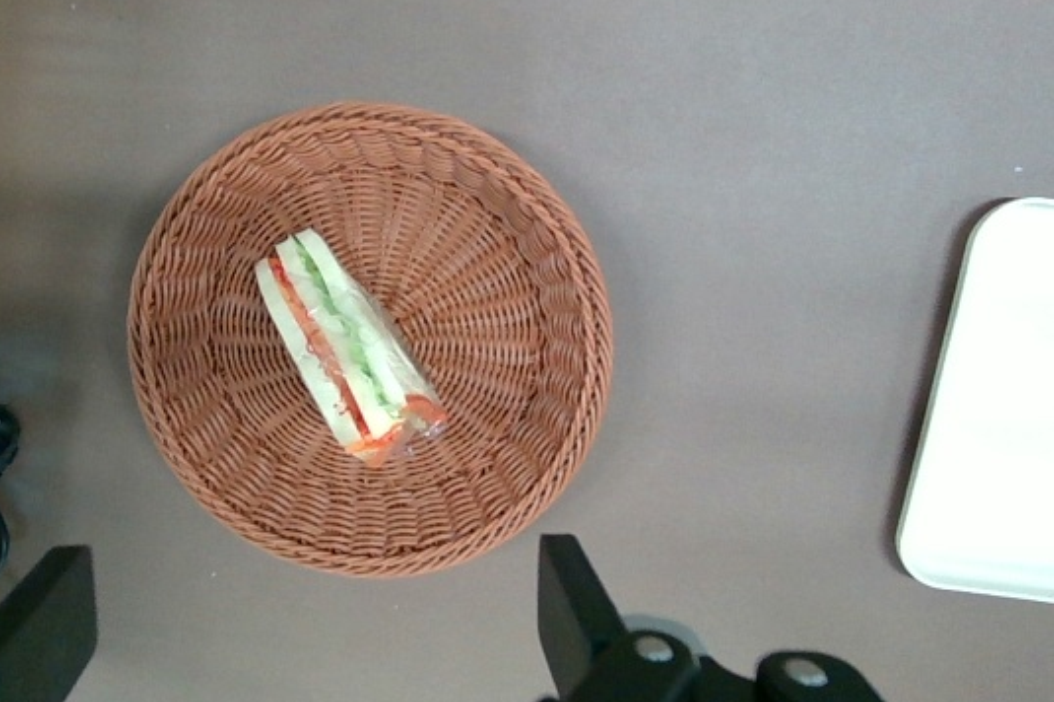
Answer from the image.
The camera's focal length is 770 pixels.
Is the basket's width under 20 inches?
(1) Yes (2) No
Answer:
1
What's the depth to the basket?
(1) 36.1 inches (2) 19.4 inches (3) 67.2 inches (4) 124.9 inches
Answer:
2
